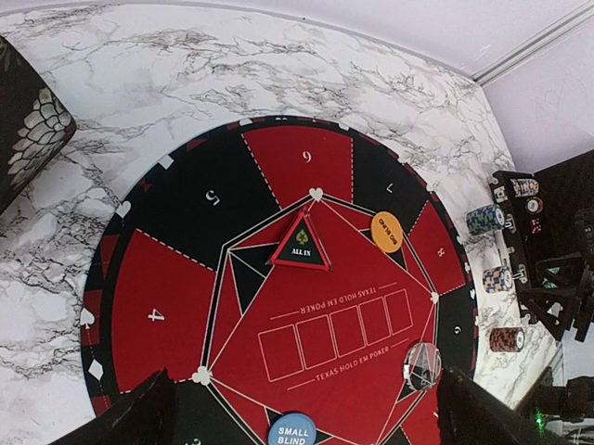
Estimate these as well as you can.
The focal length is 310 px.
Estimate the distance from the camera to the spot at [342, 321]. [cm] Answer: 30.4
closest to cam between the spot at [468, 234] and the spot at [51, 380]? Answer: spot at [51, 380]
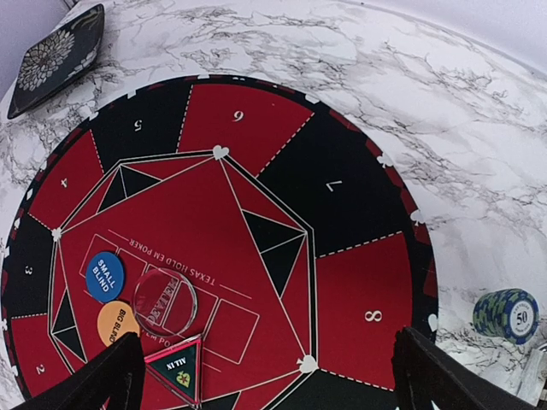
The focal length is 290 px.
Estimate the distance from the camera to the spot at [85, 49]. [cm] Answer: 36.7
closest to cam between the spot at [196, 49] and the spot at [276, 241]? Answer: spot at [276, 241]
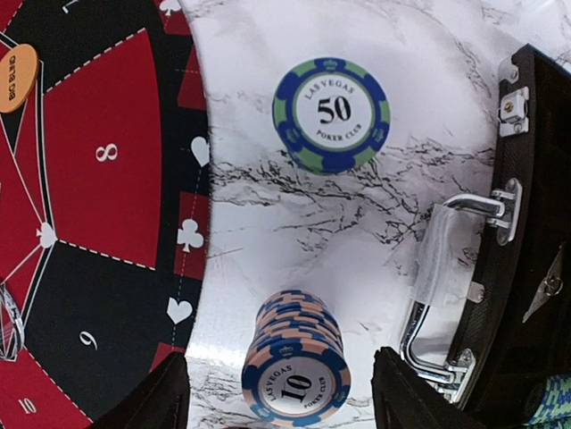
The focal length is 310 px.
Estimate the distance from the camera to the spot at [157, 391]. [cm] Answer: 6.9
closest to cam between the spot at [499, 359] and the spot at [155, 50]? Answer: spot at [499, 359]
